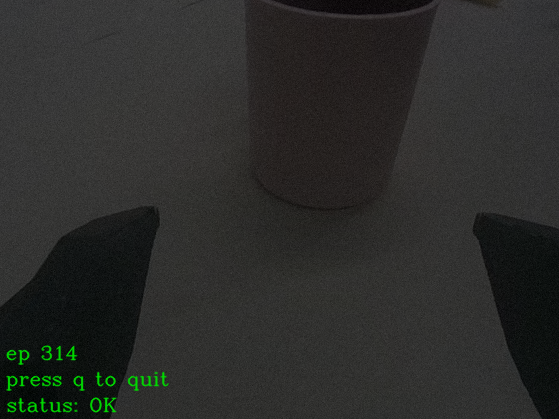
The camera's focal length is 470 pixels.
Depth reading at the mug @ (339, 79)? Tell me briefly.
About 0.171 metres.
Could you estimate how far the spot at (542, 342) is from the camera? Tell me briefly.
Close to 0.077 metres.
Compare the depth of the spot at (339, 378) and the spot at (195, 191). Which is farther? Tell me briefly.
The farther one is the spot at (195, 191).
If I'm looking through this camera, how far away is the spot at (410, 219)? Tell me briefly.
It's roughly 0.212 metres from the lens.
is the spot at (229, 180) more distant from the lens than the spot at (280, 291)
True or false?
true
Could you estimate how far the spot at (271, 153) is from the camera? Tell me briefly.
About 0.204 metres from the camera.
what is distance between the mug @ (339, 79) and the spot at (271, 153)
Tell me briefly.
Around 0.047 metres.
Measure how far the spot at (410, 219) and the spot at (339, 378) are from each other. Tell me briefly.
0.085 metres or so.
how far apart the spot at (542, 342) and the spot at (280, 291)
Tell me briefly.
Somewhere around 0.115 metres.
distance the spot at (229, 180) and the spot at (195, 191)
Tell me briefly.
They're about 0.018 metres apart.
